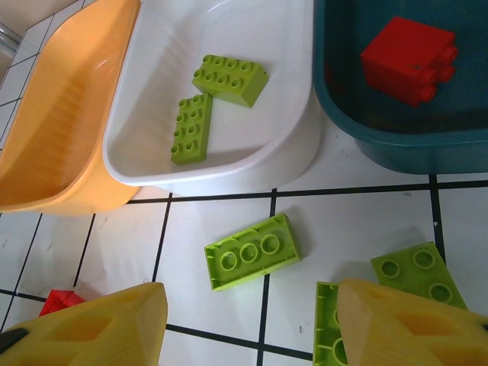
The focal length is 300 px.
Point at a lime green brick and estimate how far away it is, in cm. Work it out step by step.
Location: (232, 80)
Endpoints: (224, 99), (236, 59)
Apparent span = √((236 − 224)² + (99 − 59)²) = 42 px
True span ≈ 3.4 cm
Distance from the camera = focal length × true span / apparent span = 300 × 3.4 / 42 = 24.3 cm
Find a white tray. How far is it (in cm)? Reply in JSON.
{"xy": [263, 38], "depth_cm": 27.8}
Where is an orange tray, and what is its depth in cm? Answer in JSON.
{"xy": [53, 171], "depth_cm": 34.7}
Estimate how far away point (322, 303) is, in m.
0.16
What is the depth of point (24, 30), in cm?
64.4
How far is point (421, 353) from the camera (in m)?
0.05
